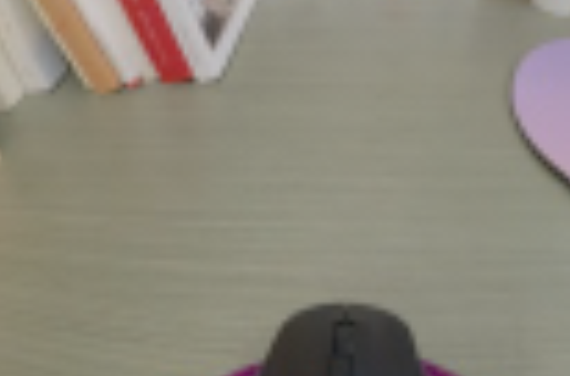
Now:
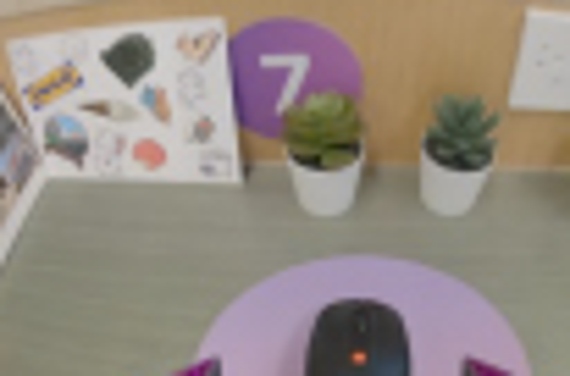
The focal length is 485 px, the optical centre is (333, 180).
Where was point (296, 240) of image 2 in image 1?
[546, 27]
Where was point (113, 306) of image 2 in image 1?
[399, 66]
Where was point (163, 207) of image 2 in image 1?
[412, 2]
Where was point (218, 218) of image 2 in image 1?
[471, 10]
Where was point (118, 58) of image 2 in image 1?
out of view
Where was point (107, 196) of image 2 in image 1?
out of view
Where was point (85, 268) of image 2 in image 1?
[350, 42]
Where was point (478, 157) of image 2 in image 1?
out of view
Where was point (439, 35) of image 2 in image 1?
out of view
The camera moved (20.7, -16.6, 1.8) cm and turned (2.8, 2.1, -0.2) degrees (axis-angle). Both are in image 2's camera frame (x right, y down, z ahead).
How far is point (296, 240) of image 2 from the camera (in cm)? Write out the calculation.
In image 1: (546, 27)
Lens distortion: too large to triangulate
Depth by eye ~ 38.6 cm
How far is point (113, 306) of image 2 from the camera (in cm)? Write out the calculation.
In image 1: (399, 66)
Lens distortion: too large to triangulate
Depth by eye ~ 34.1 cm
